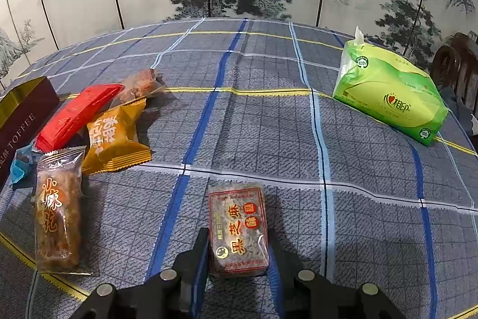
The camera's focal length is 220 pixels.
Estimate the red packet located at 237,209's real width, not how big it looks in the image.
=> 3 centimeters
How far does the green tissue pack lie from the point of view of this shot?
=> 17 centimeters
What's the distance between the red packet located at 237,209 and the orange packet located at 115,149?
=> 11 centimeters
